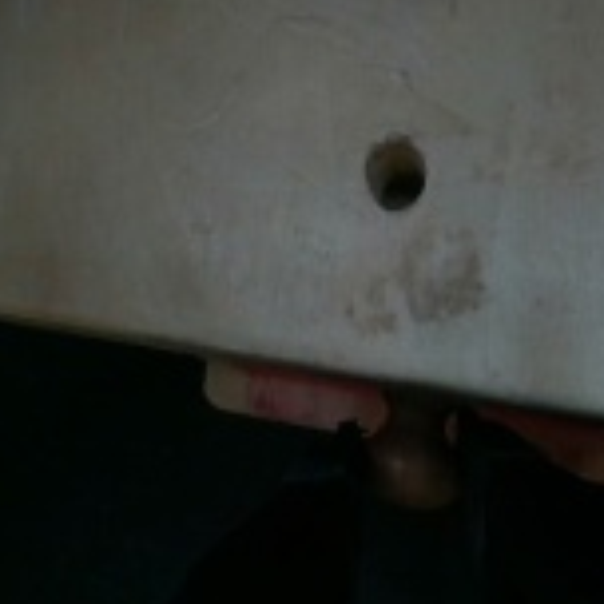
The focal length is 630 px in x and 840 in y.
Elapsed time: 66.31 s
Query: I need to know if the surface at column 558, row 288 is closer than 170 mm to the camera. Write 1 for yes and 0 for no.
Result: 1
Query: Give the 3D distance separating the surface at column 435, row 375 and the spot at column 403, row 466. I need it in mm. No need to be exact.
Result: approximately 52 mm
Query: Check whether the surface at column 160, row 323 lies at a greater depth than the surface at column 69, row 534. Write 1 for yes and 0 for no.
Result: 0
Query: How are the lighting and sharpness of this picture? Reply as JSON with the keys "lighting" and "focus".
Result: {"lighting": "dim", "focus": "blurry"}
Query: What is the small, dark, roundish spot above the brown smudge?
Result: It is a hole in the pale surface.
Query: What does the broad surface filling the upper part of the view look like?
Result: A pale, stained, scuffed flat board
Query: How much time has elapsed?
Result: 66.31 s
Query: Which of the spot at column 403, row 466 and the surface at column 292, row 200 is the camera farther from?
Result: the spot at column 403, row 466
